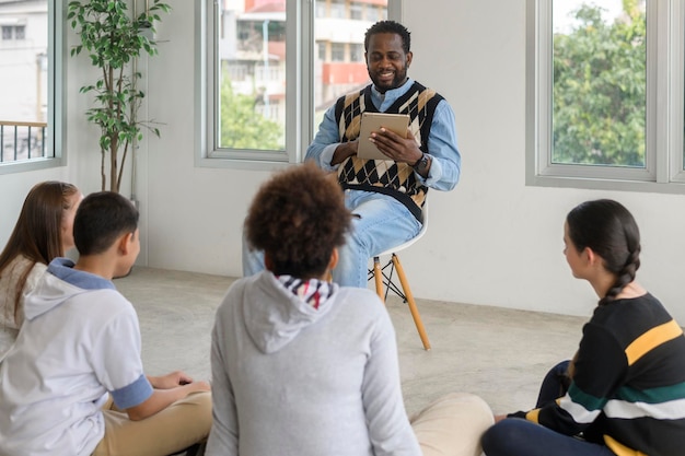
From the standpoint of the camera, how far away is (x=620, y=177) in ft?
15.3

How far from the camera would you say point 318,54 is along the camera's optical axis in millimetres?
5379

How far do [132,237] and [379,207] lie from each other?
153cm

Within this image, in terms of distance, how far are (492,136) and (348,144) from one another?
1277 millimetres

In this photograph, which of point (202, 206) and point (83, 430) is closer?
point (83, 430)

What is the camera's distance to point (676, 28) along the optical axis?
4.45m

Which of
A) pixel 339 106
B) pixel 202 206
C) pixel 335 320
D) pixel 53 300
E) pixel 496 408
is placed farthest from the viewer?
pixel 202 206

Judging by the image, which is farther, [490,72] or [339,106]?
[490,72]

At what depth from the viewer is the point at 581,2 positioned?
468 cm

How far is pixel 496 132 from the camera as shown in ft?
15.9

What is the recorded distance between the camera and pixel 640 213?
4.55 metres

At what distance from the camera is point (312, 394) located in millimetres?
1785

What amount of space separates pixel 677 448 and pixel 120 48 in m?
4.07

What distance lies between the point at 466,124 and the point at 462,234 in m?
0.56

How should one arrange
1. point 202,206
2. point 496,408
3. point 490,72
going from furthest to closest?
point 202,206 > point 490,72 > point 496,408

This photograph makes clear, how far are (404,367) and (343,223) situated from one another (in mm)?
2127

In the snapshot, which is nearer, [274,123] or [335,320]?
[335,320]

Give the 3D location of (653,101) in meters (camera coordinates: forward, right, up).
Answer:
(4.53, 1.44, 0.59)

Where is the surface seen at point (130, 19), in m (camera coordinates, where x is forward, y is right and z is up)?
(5.69, -1.23, 1.22)

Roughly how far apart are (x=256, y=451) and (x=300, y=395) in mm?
151

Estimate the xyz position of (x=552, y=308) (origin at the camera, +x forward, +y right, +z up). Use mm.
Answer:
(4793, 1027, -397)

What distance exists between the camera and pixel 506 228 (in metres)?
4.87

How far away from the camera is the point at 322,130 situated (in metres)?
4.05
